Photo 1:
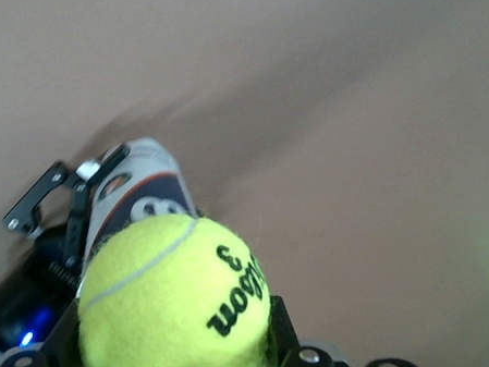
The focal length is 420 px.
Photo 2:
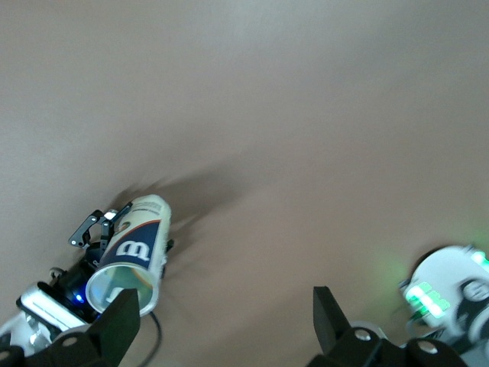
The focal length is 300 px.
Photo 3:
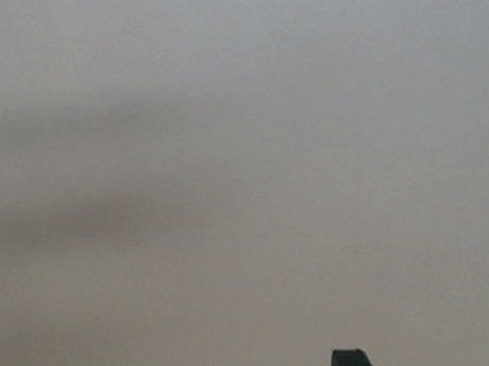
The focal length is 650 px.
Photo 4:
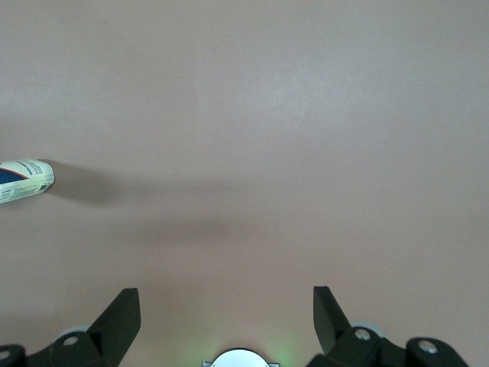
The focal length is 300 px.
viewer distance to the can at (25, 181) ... 54.8 cm
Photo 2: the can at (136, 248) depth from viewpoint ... 35.0 cm
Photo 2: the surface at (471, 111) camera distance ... 54.0 cm
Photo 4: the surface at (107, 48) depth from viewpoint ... 58.6 cm
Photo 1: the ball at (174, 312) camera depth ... 12.2 cm
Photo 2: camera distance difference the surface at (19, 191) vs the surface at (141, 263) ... 14.1 cm
